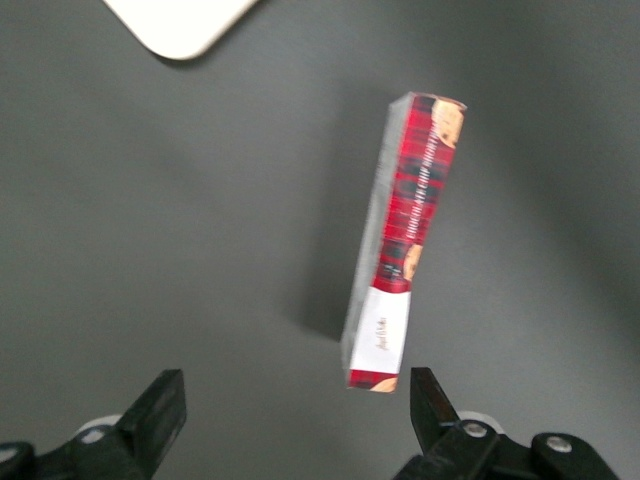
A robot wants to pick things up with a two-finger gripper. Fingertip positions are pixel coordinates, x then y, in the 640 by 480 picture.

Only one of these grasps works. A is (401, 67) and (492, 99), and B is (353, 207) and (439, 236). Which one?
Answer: B

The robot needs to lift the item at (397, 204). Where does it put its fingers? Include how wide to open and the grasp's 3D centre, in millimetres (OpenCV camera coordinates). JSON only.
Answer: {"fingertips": [[358, 243], [423, 253]], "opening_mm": 55, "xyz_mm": [55, 3, 313]}

